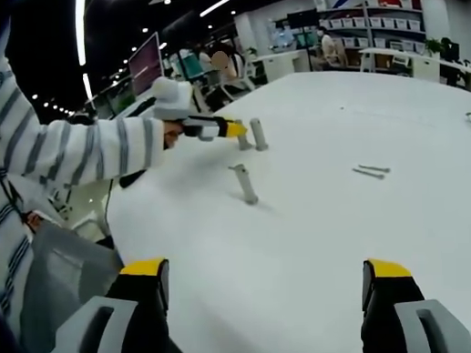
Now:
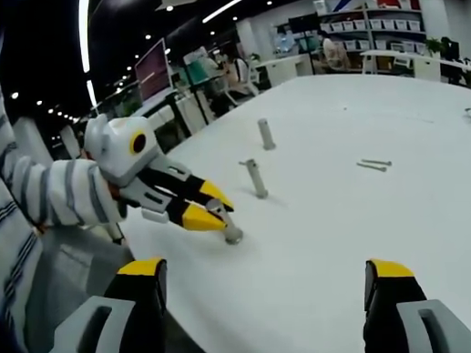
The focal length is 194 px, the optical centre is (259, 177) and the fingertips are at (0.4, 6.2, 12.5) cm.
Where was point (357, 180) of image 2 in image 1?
[353, 187]
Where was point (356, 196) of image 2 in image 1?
[351, 206]
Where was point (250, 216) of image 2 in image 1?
[240, 223]
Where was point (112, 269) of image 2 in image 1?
[102, 272]
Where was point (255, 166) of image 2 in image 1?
[244, 172]
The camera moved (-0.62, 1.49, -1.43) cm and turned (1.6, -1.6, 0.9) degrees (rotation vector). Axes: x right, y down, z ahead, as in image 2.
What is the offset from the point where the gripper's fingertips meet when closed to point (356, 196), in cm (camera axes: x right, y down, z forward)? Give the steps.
In image 1: (351, 206)
Lens distortion: noticeable, but triangulation still works here
Without the rotation = (351, 206) rotated by (-1.6, 1.6, -0.9) degrees = (359, 210)
Shift in y = 210 - 196 = 14 px
Pixels from centre = 210 - 177 = 33 px
Depth = (focal length * move down - pixels from centre * move ahead) / shift = (194 * 1.49 - 33 * (-1.43)) / 14 = (289.06 - (-47.19)) / 14 = 336.25 / 14 = 24.0 cm
Right of the camera ≈ 13.2 cm
Down from the camera ≈ 2.6 cm
From the fingertips = (right, down, depth) - fingertips = (13.2, 2.6, 24.0) - (0.4, 6.2, 12.5) = (12.8, -3.6, 11.5) cm
Between the fingers? no
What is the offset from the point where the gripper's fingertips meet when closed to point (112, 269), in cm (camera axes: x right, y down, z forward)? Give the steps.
In image 1: (102, 272)
Lens distortion: too large to triangulate
Depth ≈ 20.6 cm
Right of the camera ≈ -22.5 cm
Down from the camera ≈ 14.1 cm
From the fingertips = (right, down, depth) - fingertips = (-22.5, 14.1, 20.6) - (0.4, 6.2, 12.5) = (-22.9, 7.9, 8.1) cm
Between the fingers? no
